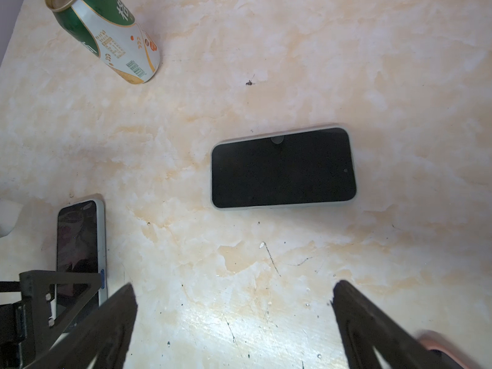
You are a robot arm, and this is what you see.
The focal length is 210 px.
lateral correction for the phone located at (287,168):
right
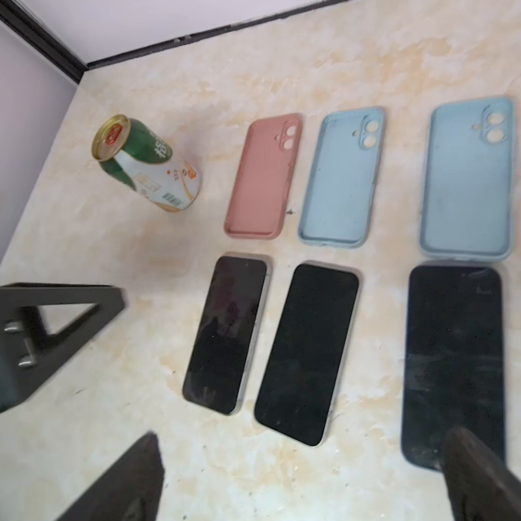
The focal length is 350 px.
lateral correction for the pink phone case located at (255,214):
left
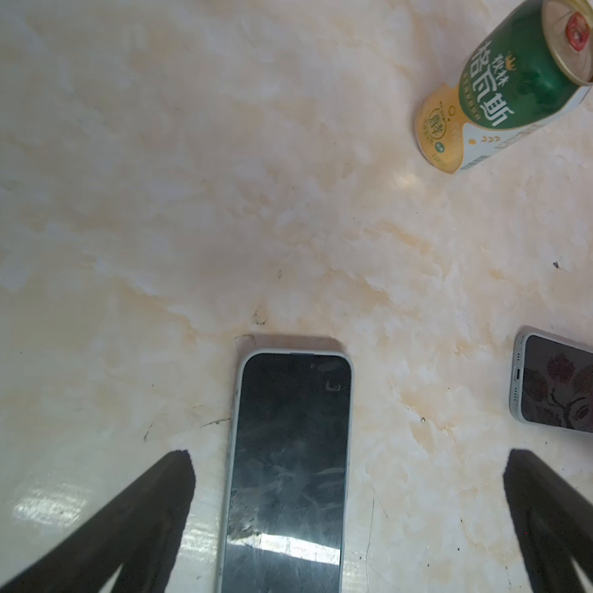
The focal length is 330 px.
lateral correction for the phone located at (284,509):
left
